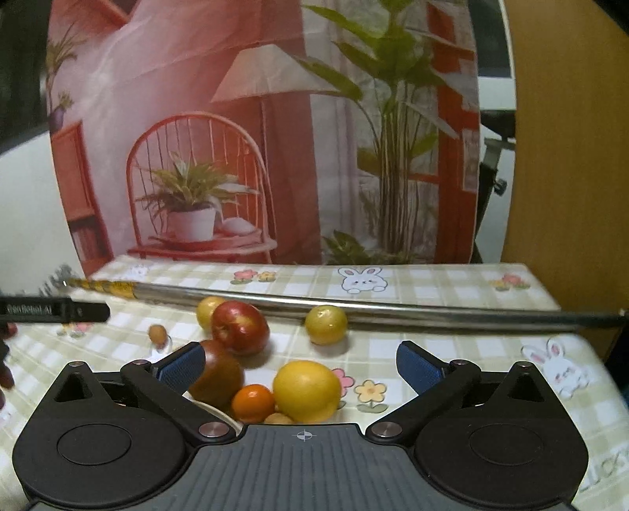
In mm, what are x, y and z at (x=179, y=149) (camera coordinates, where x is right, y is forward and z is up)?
(-312, 653, 318)

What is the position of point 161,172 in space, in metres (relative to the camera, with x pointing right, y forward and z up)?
(-0.377, 0.688, 0.274)

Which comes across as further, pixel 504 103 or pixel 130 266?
pixel 504 103

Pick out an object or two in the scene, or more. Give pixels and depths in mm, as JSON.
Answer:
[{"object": "large round yellow citrus", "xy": [308, 389], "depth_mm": 236}, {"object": "shiny red apple", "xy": [241, 328], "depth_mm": 315}, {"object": "dark reddish-brown tomato-like fruit", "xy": [219, 375], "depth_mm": 252}, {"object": "small orange mandarin", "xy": [252, 403], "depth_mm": 245}]

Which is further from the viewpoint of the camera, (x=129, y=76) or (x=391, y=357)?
(x=129, y=76)

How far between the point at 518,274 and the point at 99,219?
1.128 m

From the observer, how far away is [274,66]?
53.4cm

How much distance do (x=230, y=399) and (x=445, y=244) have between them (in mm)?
652

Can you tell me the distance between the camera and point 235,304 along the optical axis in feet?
1.102

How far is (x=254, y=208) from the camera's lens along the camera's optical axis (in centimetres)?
71.7

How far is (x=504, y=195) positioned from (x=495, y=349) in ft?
2.638

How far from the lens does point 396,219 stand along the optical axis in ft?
2.247

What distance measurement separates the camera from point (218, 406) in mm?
251

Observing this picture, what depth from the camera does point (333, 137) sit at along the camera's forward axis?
609 millimetres

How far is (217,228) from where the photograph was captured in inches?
29.63

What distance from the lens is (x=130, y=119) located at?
61.8 cm

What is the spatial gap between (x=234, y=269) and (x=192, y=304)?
0.133 metres

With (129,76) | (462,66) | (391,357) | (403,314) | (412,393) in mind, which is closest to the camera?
(412,393)
